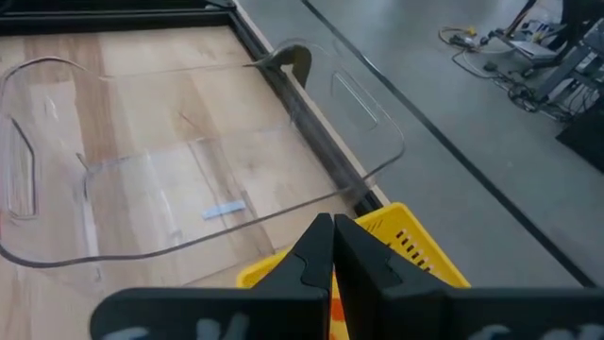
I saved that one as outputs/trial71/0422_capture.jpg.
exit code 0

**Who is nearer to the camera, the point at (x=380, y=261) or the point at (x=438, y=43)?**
The point at (x=380, y=261) is closer to the camera.

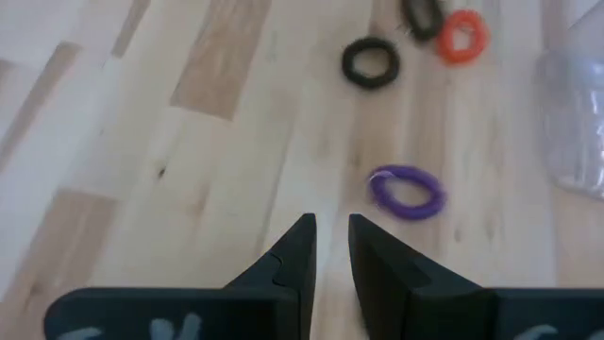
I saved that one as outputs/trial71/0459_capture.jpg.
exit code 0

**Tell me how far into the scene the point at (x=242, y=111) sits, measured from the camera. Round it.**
Approximately 22 cm.

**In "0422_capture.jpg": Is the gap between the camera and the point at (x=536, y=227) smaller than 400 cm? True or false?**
True

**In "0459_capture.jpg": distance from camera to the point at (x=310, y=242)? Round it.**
Maybe 8 cm.

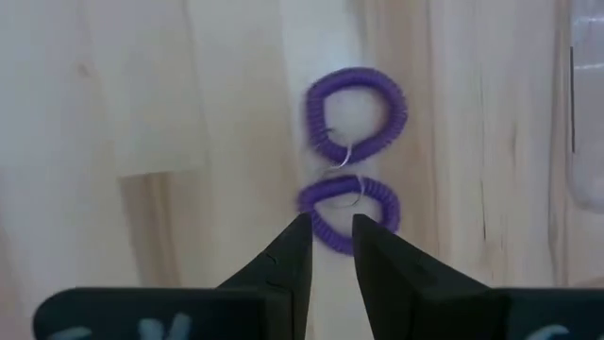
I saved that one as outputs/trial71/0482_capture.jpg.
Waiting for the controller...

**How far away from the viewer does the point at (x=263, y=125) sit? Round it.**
Maybe 15 cm.

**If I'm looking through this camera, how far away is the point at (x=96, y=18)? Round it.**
About 14 cm.

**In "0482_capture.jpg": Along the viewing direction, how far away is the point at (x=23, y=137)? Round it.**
Estimated at 14 cm.

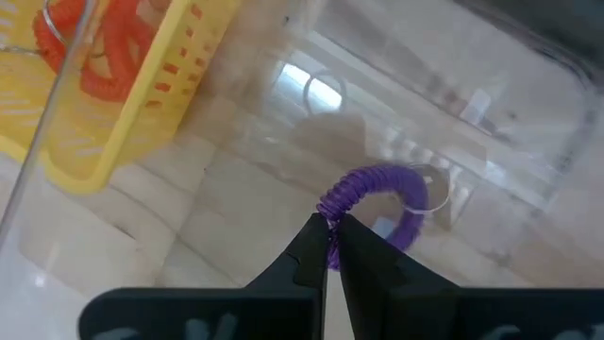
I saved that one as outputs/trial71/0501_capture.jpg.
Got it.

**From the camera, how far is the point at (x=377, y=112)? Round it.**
That's 14 cm.

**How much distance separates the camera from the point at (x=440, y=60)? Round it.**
14 cm from the camera.

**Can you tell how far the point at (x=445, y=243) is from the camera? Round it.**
I'd estimate 14 cm.

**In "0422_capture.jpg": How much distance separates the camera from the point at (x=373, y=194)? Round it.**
Approximately 31 cm.

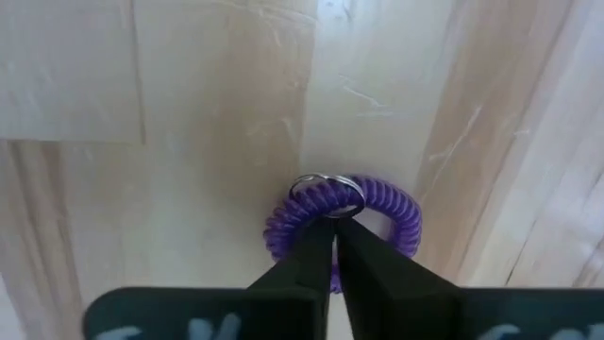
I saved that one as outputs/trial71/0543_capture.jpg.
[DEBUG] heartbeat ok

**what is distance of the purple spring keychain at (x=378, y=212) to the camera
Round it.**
11 cm or so.

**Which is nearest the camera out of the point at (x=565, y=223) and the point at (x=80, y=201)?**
The point at (x=80, y=201) is closer.

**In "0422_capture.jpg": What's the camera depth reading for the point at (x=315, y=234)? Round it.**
9 cm from the camera.

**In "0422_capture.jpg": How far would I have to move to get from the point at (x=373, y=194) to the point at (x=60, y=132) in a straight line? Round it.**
Just about 32 cm.

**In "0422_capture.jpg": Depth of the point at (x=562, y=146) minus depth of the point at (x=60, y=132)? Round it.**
About 172 cm further away.

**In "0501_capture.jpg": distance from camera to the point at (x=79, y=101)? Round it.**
That's 14 cm.

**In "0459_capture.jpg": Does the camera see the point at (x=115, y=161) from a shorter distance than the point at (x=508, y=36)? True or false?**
True

